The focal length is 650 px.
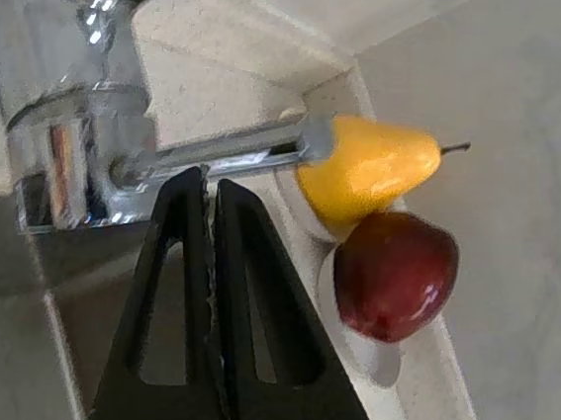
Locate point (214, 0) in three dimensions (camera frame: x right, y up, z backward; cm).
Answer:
(-3.9, 11.8, -36.3)

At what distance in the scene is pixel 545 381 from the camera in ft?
1.683

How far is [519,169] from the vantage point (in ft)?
1.714

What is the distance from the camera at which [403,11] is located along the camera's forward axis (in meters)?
0.503

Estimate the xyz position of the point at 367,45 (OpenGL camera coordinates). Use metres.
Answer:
(0.066, 0.134, -0.551)

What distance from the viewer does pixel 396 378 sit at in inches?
20.21

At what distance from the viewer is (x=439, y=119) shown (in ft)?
1.787

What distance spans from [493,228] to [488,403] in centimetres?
13.4

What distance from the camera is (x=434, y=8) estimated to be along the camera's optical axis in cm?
52.1

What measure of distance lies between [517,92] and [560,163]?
0.060 meters

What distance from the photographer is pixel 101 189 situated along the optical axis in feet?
0.636

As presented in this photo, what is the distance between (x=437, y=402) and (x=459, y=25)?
0.958 feet

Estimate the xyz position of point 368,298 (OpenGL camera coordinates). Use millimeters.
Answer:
(57, -61, -462)

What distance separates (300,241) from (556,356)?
0.668 feet

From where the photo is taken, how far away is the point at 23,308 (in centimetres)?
49.1

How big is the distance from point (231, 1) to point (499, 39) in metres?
0.242

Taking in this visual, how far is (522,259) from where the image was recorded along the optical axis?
520 mm

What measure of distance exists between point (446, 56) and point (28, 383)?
1.369 feet
